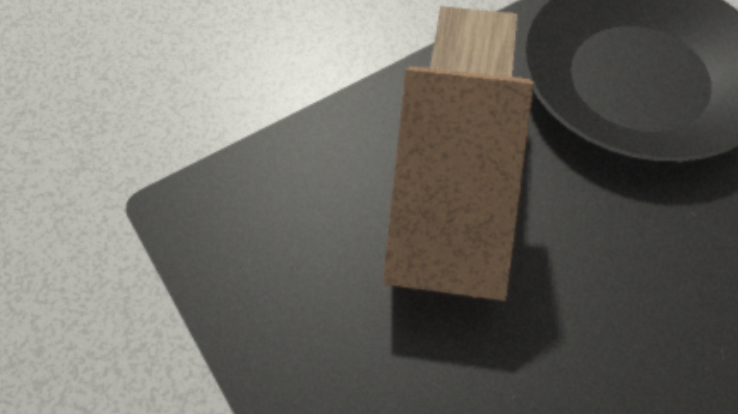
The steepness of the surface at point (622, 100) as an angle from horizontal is 0°.
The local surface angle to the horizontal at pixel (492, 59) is 0°.
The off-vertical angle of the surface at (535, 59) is 59°.
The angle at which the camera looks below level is 59°.
